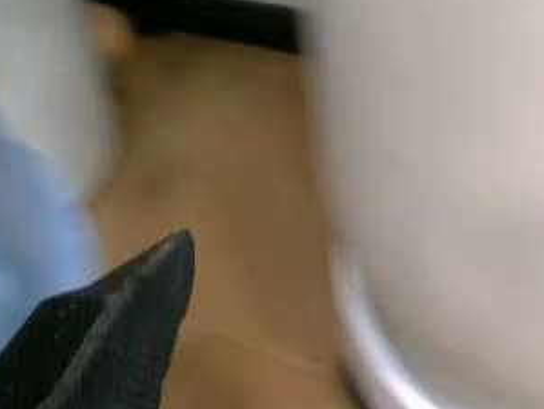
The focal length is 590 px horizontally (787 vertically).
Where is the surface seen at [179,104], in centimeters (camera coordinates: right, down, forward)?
(-13.9, -11.7, 97.7)

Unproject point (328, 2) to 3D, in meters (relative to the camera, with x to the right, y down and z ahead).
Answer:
(0.036, -0.093, 0.364)

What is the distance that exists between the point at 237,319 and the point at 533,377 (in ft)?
1.29

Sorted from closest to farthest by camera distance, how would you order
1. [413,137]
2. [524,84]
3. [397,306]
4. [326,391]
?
[524,84]
[413,137]
[397,306]
[326,391]

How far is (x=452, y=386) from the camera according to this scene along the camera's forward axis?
40.6cm

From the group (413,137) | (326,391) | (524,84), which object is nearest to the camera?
(524,84)

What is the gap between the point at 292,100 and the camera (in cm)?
94.0

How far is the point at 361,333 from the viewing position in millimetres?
498

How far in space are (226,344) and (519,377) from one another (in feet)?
1.22

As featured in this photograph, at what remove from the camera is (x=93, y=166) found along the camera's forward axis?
84.3 centimetres

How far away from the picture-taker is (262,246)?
29.42 inches

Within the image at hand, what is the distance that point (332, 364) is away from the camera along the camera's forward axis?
2.028ft

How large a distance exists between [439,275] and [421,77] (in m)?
0.10

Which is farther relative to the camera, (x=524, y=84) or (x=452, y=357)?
(x=452, y=357)

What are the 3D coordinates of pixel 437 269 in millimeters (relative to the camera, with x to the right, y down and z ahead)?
(104, 31, 356)

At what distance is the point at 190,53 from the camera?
1.07 m

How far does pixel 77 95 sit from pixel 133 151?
129mm

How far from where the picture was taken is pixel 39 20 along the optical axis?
735 mm

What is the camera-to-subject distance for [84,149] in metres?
0.82

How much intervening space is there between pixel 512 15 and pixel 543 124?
43mm

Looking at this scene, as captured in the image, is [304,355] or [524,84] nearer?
[524,84]

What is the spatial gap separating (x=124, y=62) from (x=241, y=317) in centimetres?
53.1

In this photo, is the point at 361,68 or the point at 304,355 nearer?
the point at 361,68
